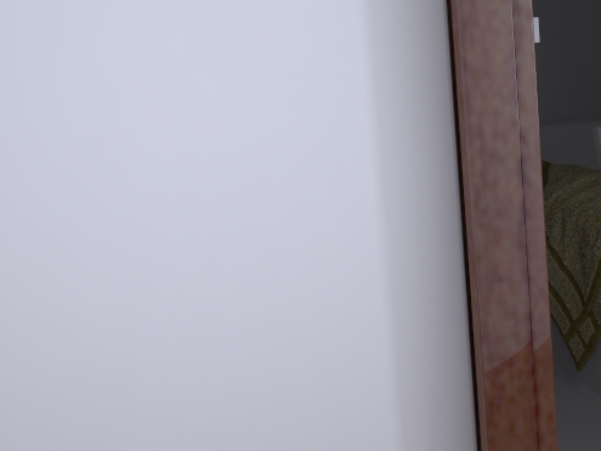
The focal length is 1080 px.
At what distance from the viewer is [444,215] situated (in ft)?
3.74

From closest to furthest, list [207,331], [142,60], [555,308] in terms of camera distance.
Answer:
[142,60], [207,331], [555,308]

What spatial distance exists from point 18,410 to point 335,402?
1.07ft

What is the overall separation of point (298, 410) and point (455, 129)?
36 cm

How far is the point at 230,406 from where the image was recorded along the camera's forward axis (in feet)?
3.70

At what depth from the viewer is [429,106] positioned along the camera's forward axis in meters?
1.11

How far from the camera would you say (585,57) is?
13.2ft

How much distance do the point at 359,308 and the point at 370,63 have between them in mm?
255

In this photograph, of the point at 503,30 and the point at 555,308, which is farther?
the point at 555,308

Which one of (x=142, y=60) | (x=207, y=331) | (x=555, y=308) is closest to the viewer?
(x=142, y=60)

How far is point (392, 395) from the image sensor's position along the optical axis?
1.17 m

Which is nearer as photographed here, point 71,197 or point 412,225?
point 71,197

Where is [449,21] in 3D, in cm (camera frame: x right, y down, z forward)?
(17, -23, 119)

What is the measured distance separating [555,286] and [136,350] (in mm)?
1873

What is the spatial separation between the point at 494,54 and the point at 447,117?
0.09m

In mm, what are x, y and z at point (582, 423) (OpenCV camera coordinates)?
(662, 463, 2608)

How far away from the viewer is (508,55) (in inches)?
42.0

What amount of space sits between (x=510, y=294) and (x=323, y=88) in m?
0.29

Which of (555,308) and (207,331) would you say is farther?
(555,308)

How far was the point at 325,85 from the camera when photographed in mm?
1083

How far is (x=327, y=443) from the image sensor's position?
116 centimetres

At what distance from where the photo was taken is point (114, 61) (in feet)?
3.37

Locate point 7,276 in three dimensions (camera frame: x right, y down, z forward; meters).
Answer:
(-0.28, 0.05, 1.04)
